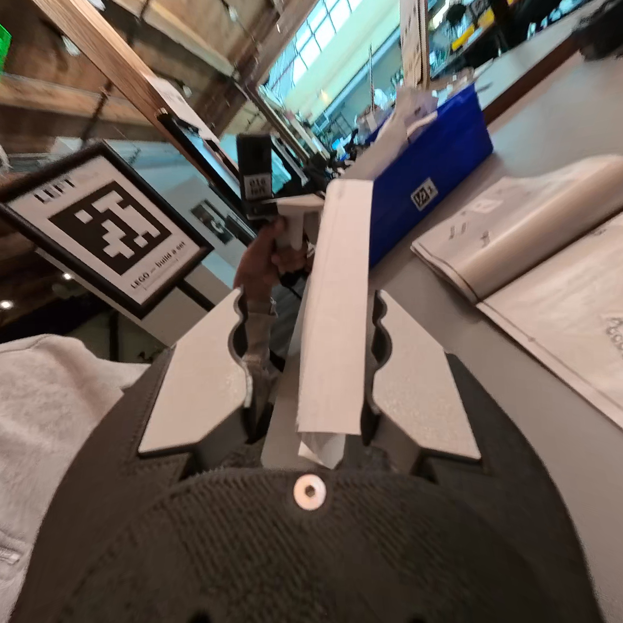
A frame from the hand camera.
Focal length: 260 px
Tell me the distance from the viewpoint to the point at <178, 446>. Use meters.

roughly 0.061 m

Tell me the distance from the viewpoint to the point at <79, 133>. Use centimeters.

roughly 341.9 cm

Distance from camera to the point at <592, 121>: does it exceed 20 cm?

yes

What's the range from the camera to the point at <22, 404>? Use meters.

roughly 0.294 m

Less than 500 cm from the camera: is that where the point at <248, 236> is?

yes

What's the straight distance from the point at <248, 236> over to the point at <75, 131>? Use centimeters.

roughly 332.3 cm

